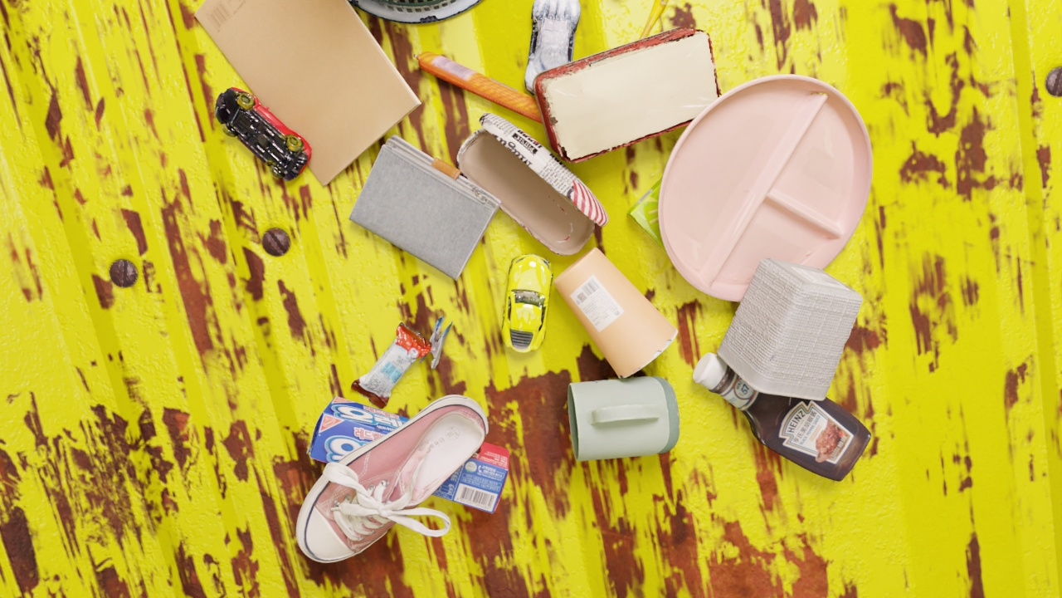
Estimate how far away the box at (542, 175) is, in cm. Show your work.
Edge pixels: (473, 132), (589, 239)
Real size ≈ 15.7 cm
Size in pixels = √((589 − 473)² + (239 − 132)²) = 158 px
Focal length ≈ 760 px
Depth = focal length × real size ÷ size in pixels = 760 × 15.7 ÷ 158 = 75.5 cm
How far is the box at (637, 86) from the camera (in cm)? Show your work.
Edge pixels: (543, 122), (715, 66)
Real size ≈ 17.4 cm
Size in pixels = √((715 − 543)² + (122 − 66)²) = 181 px
Depth = focal length × real size ÷ size in pixels = 760 × 17.4 ÷ 181 = 73.1 cm
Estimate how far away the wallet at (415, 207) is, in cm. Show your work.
Edge pixels: (369, 173), (481, 238)
Real size ≈ 13.3 cm
Size in pixels = √((481 − 369)² + (238 − 173)²) = 129 px
Depth = focal length × real size ÷ size in pixels = 760 × 13.3 ÷ 129 = 78.4 cm
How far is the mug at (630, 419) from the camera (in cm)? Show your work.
Edge pixels: (568, 419), (679, 419)
Real size ≈ 11.4 cm
Size in pixels = 679 − 568 = 111 px
Depth = focal length × real size ÷ size in pixels = 760 × 11.4 ÷ 111 = 78.1 cm
